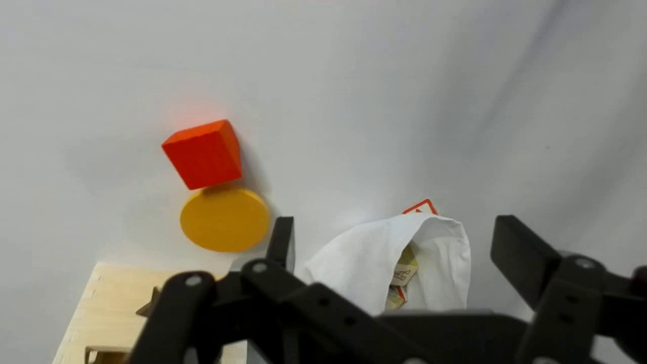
Is the yellow disc under 4 centimetres wide? Format: JSON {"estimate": false}
If the robot picked up the white bag seen at (351, 266), would it need to carry it left or right to reach the orange block seen at (200, 148)? Format: JSON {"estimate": "left"}
In the wrist camera's frame, what's the left/right, up/down and forward/back translation from the yellow disc seen at (225, 213) to the orange block seen at (200, 148)? Use cm. Use signs: + is right and up and forward. Format: JSON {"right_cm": -0.3, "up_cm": 4.7, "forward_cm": -5.1}
